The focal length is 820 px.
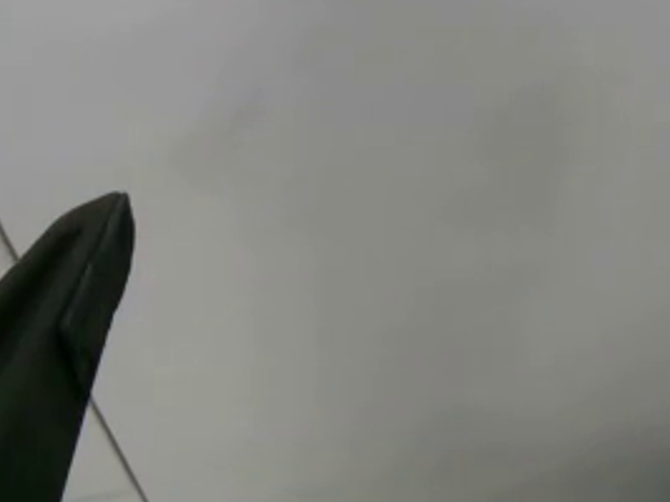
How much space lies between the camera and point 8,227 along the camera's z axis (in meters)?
0.243

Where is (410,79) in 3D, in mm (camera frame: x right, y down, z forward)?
(22, -48, 227)

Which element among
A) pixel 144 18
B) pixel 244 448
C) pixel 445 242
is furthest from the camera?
pixel 244 448

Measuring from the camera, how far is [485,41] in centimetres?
22.2

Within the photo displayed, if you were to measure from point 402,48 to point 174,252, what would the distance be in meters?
0.098

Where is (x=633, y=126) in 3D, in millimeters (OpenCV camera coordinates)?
(96, -40, 256)

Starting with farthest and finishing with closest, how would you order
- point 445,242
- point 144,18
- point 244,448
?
point 244,448 > point 445,242 > point 144,18

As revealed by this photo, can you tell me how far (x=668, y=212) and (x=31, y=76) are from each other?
0.218 metres

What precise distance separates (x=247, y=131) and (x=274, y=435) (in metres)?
0.171

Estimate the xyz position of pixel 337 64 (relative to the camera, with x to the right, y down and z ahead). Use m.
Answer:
(0.001, -0.050, 0.219)

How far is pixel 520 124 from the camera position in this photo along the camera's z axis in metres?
0.247

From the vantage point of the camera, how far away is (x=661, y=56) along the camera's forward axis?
237 mm

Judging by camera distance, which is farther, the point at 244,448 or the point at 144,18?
the point at 244,448

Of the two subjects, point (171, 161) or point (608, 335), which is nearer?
point (171, 161)

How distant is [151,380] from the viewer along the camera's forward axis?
0.311 meters

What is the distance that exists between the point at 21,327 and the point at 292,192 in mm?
155

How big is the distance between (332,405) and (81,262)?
0.814 ft

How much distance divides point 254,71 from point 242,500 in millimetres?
251

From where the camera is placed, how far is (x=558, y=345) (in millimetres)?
348

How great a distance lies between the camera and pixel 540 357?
0.353m

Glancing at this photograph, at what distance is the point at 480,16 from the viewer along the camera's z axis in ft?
0.706

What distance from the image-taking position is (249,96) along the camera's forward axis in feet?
0.730
